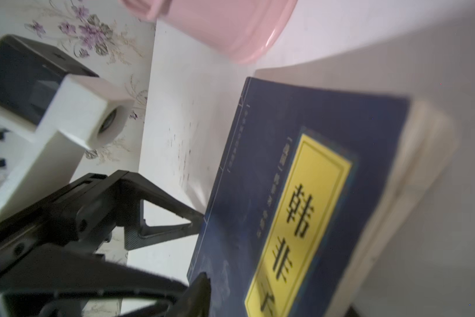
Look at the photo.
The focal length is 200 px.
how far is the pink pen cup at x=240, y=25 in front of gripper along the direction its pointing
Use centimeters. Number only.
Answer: 8.7
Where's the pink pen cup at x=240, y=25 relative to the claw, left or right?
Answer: left
